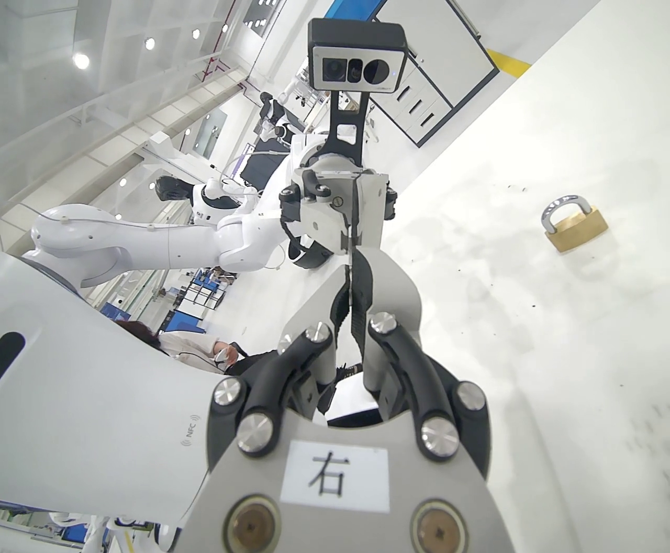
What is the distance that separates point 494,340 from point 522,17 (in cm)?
283.1

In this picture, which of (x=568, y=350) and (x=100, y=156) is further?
(x=100, y=156)

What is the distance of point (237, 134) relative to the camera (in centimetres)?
528.6

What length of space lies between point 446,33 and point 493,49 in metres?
0.74

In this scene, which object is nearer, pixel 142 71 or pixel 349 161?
pixel 349 161

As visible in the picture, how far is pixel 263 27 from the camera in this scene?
461.9cm

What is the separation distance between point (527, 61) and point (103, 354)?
2455 millimetres

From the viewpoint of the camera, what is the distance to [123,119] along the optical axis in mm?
3694

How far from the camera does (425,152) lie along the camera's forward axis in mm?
2007

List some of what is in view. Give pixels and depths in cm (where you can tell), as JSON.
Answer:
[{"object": "small silver key", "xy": [349, 256]}, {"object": "brass padlock", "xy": [576, 221], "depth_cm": 21.5}, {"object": "white table", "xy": [549, 367], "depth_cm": 20.7}]

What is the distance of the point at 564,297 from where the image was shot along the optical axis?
0.731 feet

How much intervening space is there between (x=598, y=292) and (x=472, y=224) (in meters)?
0.17

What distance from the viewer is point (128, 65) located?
335.9 cm

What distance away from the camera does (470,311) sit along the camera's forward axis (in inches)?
11.66

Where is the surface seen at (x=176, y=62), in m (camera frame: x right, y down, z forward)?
(-3.094, -3.674, 4.219)

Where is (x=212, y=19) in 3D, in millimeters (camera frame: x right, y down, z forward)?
(-2522, -4634, 4347)

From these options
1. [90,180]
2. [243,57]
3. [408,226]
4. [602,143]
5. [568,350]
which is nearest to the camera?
[568,350]

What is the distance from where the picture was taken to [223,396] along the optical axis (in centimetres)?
6.7
